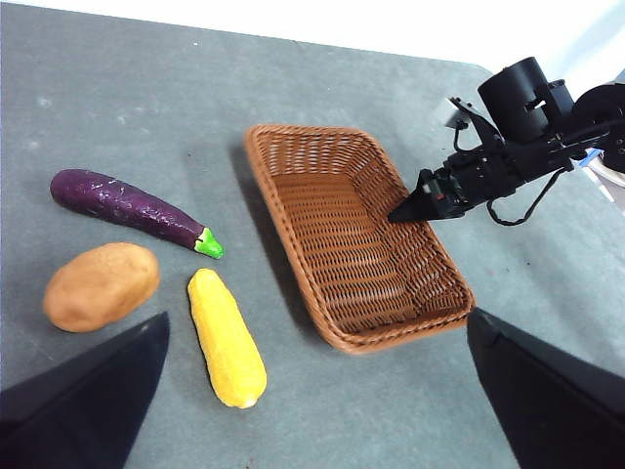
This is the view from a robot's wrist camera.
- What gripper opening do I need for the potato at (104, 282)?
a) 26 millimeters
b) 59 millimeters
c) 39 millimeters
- b
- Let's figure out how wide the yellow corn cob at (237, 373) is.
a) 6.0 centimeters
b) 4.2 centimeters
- b
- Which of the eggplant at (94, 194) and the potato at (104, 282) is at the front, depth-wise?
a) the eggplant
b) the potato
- b
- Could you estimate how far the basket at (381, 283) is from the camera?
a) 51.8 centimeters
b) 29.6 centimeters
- a
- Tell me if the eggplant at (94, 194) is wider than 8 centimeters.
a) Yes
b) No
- b
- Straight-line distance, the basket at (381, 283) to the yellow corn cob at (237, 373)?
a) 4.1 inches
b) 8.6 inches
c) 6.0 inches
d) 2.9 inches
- b
